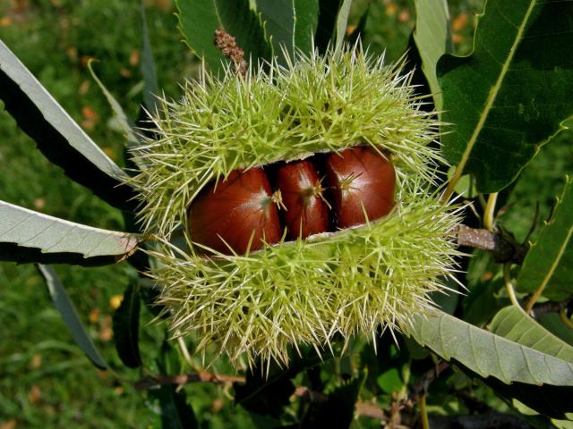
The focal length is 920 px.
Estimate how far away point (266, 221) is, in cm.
26.6
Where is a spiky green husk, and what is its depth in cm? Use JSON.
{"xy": [317, 263], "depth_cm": 26.1}
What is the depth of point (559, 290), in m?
0.312
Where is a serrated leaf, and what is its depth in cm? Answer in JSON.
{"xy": [70, 315], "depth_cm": 36.3}
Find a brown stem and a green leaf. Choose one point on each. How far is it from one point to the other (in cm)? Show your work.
Brown stem: at (492, 244), depth ≈ 30.3 cm
Green leaf: at (552, 254), depth ≈ 30.4 cm
Offset across the image ≈ 2.0 cm
Depth offset = 30.4 - 30.3 = 0.1 cm
Straight-line distance = √(offset across the image² + depth offset²) = √(2.0² + 0.1²) = 2.0 cm
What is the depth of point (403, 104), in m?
0.276
